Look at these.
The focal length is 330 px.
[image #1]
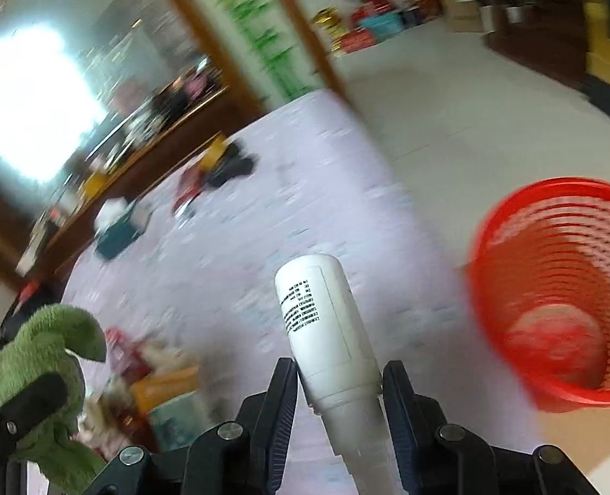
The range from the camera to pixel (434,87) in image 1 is 79.6 inches.
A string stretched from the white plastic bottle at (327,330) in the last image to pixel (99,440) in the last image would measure 14.1 inches.
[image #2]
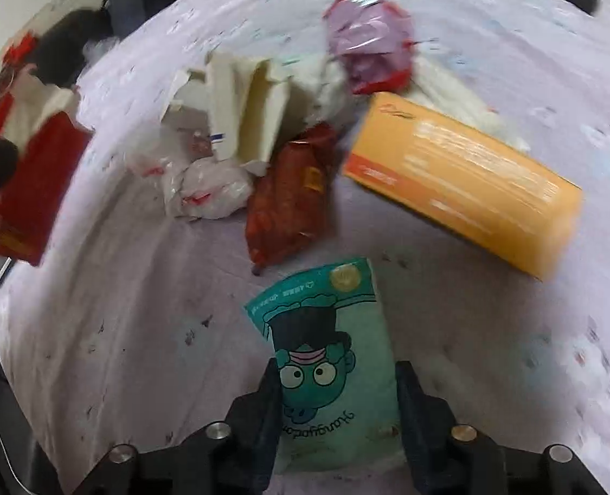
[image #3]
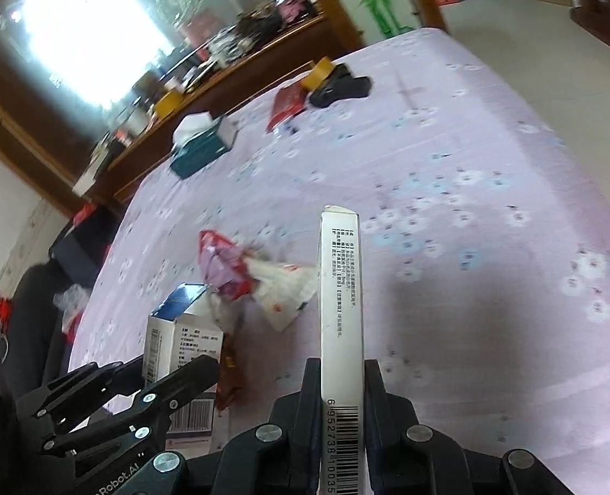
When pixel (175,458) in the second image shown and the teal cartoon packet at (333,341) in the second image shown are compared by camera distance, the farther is the teal cartoon packet at (333,341) in the second image shown.
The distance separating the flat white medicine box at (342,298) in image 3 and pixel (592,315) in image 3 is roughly 7.3 inches.
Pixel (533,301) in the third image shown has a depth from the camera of 7.5 inches.
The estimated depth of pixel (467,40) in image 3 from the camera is 77.7 inches.
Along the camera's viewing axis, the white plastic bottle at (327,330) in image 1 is 4.1 inches out.
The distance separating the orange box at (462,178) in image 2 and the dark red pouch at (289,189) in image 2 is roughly 2.8 inches.
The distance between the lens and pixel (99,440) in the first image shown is 11.1 inches.
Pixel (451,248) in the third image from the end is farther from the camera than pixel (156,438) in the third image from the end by 35.1 inches.
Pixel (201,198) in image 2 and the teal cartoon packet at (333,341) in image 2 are 3.7 inches apart.
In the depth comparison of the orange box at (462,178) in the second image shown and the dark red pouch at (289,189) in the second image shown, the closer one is the orange box.
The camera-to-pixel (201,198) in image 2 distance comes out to 6.0 inches.
